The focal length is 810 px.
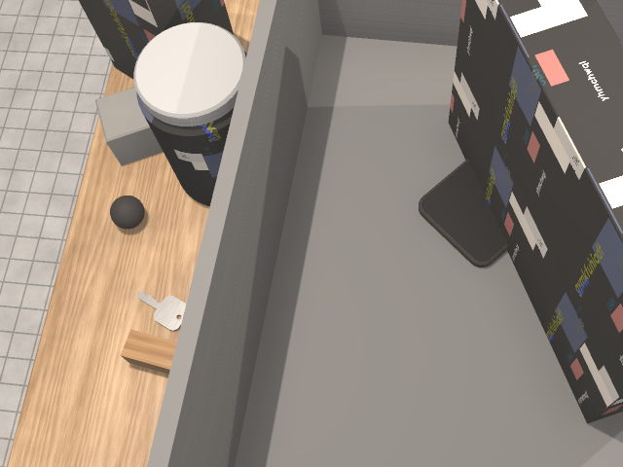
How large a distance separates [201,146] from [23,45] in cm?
117.4

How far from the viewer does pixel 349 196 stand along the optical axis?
2.158 feet

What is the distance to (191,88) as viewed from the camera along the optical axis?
1.794 ft

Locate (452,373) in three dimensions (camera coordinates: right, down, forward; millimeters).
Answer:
(103, 102, 593)

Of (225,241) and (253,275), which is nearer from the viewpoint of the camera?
(225,241)

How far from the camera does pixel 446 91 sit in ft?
2.258

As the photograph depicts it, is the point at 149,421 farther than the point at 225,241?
Yes

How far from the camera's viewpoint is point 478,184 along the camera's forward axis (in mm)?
642

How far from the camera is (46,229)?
142.3 centimetres

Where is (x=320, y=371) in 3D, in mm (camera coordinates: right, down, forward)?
(7, 103, 602)

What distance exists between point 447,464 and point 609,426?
0.117 metres

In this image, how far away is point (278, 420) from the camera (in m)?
0.591

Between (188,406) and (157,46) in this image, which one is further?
(157,46)

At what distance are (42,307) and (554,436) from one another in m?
1.011

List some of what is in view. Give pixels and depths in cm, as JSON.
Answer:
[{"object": "block", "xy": [127, 127], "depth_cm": 65.6}, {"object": "ball", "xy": [127, 212], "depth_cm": 64.5}, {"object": "key", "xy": [165, 310], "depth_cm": 63.3}, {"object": "jar", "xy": [191, 98], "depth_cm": 54.3}]

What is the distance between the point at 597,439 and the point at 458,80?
0.908 feet

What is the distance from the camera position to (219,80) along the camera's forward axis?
547 mm

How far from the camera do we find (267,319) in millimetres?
622
